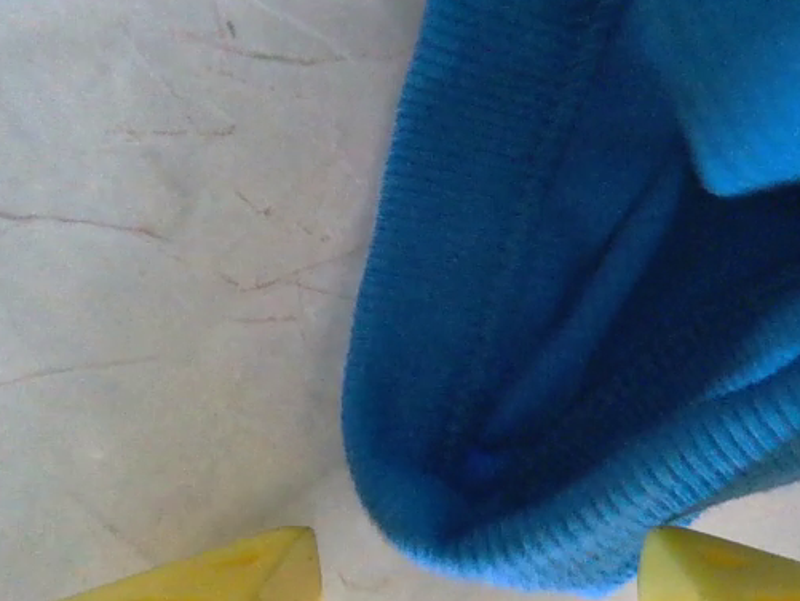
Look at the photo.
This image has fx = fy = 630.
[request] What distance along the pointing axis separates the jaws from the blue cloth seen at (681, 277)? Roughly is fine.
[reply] 21 millimeters
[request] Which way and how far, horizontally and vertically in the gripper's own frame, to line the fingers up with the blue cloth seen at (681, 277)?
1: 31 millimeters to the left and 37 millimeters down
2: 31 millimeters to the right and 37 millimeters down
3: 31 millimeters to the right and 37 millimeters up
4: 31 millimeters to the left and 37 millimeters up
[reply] 3
